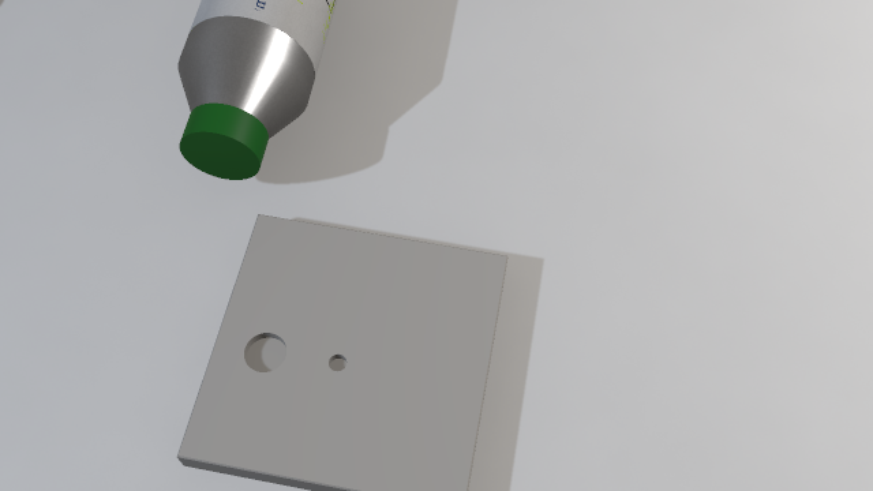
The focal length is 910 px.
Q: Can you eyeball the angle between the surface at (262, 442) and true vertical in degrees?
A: 90
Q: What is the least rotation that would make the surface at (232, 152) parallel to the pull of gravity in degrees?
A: 0
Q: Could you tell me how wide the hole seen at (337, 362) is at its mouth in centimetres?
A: 0.6
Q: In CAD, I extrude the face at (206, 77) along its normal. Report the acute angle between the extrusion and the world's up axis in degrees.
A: 38
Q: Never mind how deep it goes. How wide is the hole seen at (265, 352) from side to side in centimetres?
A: 1.5
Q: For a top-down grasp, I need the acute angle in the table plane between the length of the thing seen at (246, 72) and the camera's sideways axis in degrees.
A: 81
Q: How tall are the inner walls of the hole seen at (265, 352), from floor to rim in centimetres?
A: 0.4
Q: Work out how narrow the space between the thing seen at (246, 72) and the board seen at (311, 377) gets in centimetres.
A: 1.5
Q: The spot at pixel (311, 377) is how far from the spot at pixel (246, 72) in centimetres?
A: 11.2
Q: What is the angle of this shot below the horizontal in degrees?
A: 60
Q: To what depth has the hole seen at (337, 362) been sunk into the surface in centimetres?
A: 0.4
